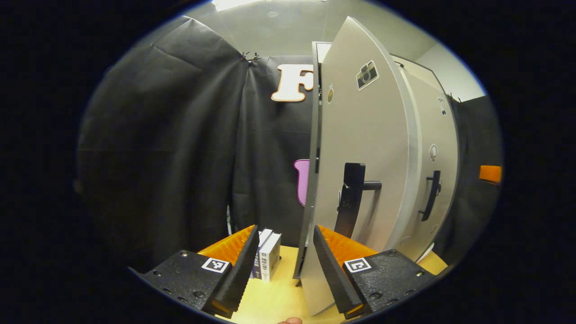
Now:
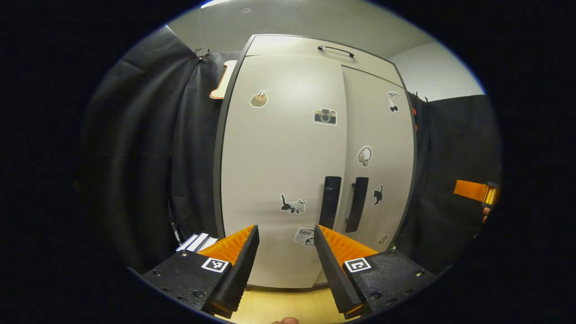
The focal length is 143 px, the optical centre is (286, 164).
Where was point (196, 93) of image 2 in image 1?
[254, 95]
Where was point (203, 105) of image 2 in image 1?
[263, 107]
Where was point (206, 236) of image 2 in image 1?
[270, 231]
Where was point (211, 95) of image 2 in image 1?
[273, 97]
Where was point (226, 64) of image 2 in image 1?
[279, 67]
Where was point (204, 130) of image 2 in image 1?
[269, 130]
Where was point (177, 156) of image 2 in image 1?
[241, 155]
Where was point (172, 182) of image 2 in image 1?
[234, 179]
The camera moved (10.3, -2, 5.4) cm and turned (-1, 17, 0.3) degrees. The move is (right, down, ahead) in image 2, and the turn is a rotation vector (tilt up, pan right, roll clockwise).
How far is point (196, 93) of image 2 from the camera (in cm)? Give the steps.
In image 1: (254, 95)
Lens distortion: too large to triangulate
Estimated depth ≈ 56.8 cm
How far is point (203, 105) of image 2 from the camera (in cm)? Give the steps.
In image 1: (263, 107)
Lens distortion: too large to triangulate
Estimated depth ≈ 58.8 cm
